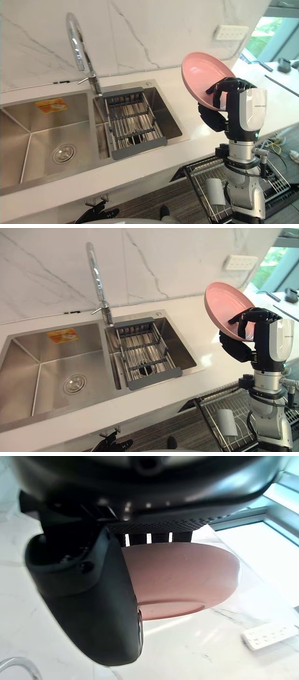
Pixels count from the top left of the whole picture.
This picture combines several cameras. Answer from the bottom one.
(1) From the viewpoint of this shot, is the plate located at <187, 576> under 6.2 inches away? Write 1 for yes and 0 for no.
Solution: 1
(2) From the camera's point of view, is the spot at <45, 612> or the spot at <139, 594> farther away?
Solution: spot at <45, 612>
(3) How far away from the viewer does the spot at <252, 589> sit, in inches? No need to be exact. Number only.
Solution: 26
